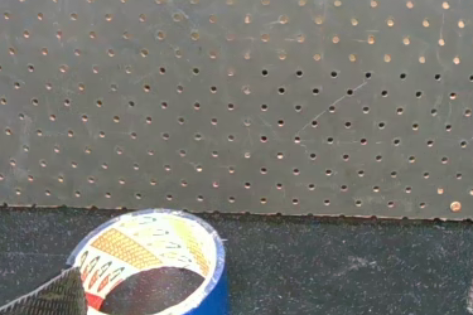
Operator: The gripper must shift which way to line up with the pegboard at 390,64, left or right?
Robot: right
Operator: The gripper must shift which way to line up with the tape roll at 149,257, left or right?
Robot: left
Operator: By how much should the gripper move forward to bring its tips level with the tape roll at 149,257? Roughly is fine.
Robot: 0.14 m
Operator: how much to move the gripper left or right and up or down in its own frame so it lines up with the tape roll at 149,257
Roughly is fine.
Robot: left by 0.09 m, then down by 0.13 m
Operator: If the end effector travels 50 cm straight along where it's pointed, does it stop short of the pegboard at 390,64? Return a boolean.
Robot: false
